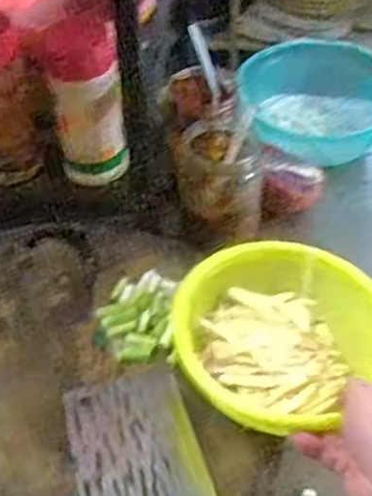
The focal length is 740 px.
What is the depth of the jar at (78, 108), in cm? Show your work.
Endpoints: (73, 16), (97, 186)
True size: about 17.0 cm
Size in the image = sqrt((97 - 73)^2 + (186 - 16)^2) = 172 px
Depth = focal length * true size / size in the image = 740 * 17.0 / 172 = 73.1 cm
